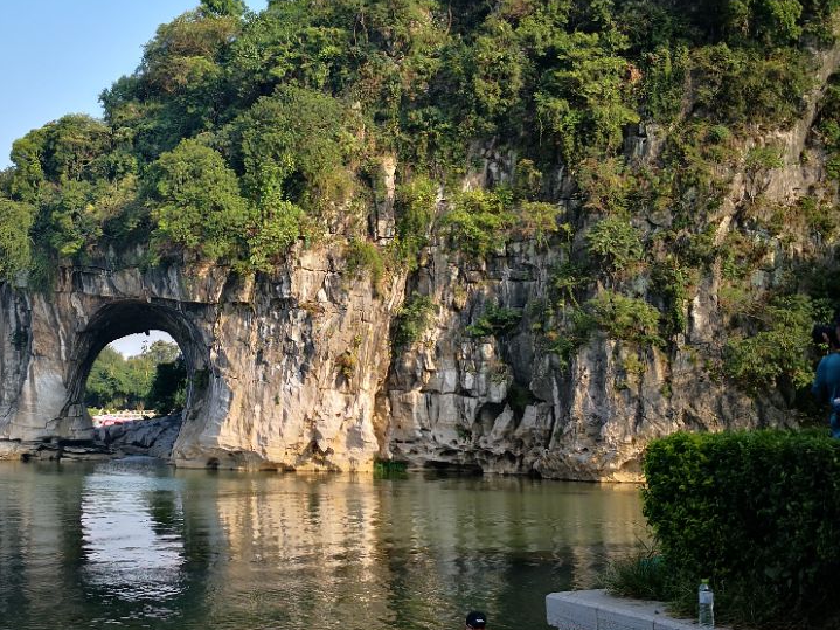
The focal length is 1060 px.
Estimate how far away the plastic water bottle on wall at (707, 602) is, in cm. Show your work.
Opposite edges: (706, 581), (706, 627)
Real span ≈ 23.9 cm
Span in pixels = 627 − 581 = 46 px
Distance from the camera = focal length × real span ÷ span in pixels = 1060 × 23.9 ÷ 46 = 550.7 cm
